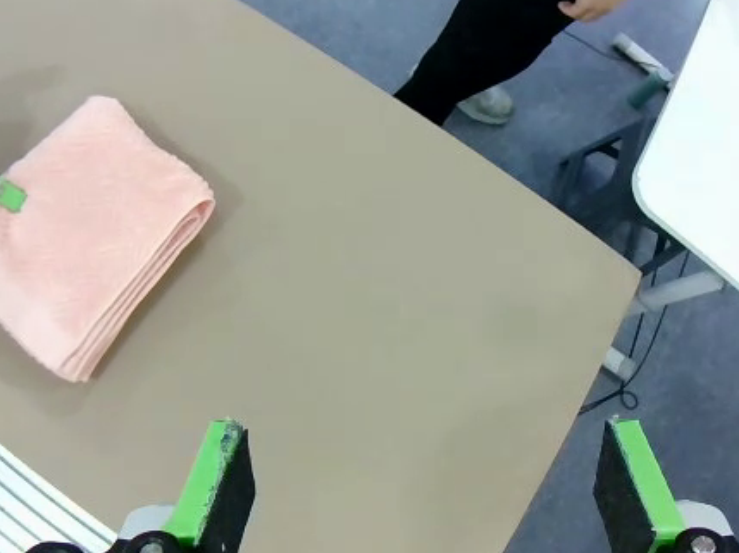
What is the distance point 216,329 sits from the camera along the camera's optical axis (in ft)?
2.172

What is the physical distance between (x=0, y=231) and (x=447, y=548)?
60.0 centimetres

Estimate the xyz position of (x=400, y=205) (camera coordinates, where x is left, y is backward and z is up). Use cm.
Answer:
(-3.6, -72.5, 8.3)

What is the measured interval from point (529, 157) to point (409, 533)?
1407 millimetres

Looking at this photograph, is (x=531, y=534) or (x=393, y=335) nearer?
(x=393, y=335)

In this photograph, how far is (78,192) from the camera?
609mm

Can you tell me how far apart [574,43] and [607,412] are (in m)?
1.223

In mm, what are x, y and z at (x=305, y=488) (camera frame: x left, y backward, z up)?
(70, -644, -228)

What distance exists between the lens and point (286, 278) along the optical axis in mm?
686

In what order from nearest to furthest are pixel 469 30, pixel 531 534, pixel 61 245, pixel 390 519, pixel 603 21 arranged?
pixel 61 245 → pixel 390 519 → pixel 469 30 → pixel 531 534 → pixel 603 21

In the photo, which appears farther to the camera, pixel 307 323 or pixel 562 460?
pixel 562 460

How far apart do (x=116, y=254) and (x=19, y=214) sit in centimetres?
12.1

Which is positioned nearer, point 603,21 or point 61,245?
point 61,245

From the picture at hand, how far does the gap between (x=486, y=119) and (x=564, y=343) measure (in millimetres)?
1179

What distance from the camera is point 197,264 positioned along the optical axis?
67.2cm

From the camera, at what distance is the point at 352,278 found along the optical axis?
698 millimetres

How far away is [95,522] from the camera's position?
72.0cm

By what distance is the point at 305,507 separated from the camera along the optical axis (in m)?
0.640

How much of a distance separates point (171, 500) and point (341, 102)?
501 mm

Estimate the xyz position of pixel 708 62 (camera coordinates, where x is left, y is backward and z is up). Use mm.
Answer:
(-555, -877, 353)

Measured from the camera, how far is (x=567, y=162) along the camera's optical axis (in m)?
1.736

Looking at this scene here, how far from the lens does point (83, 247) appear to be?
0.601 meters

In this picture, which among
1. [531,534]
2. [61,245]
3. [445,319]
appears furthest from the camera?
[531,534]
